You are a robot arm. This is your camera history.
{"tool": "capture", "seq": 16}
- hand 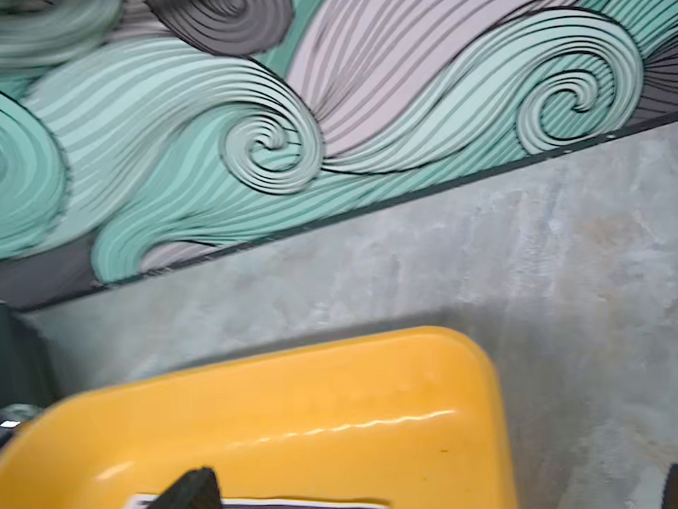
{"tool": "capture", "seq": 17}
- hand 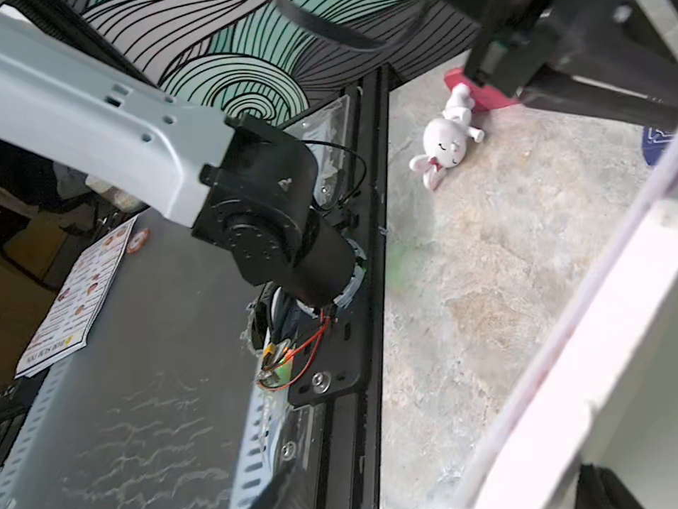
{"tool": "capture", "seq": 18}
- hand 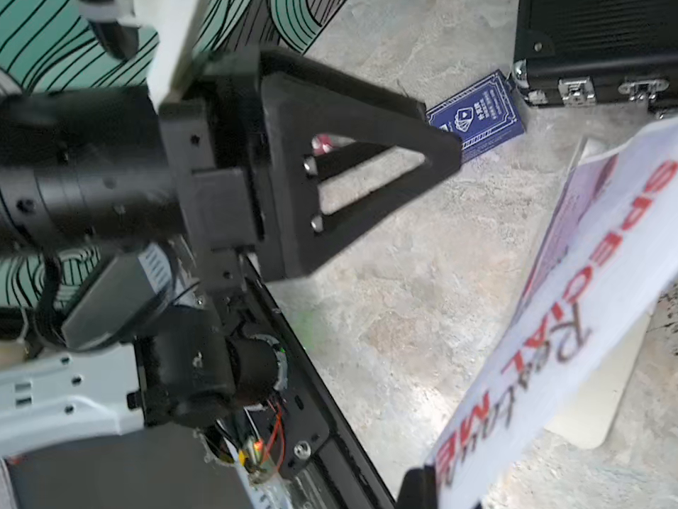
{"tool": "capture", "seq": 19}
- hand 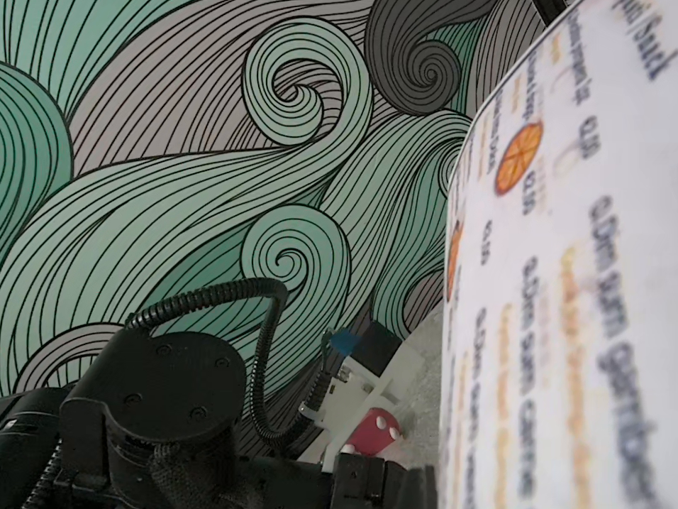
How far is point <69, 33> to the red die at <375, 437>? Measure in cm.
Looks like 52.3 centimetres.
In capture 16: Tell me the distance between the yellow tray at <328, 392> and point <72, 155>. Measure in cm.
I get 40.8 centimetres.
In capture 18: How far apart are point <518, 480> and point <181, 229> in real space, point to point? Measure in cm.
Approximately 32.2 centimetres.
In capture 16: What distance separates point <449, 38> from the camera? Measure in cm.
It's about 45.5 centimetres away.
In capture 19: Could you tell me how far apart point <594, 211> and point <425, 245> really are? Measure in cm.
~67.6 centimetres
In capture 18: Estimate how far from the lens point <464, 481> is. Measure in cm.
Estimated at 7.5 centimetres.
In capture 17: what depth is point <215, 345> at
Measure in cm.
Depth: 50.4 centimetres.
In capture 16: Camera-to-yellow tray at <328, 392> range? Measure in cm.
Looks like 36.1 centimetres.
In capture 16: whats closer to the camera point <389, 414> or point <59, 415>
Point <389, 414> sits closer.
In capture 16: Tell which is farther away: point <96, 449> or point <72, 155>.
Point <72, 155> sits farther back.
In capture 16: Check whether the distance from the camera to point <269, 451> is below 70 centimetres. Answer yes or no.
Yes
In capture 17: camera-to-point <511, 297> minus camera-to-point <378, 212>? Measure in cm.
About -13.7 centimetres.
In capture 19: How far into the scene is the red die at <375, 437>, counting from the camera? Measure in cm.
55.9 centimetres from the camera.
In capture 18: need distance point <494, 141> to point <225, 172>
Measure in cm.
Just about 32.4 centimetres.
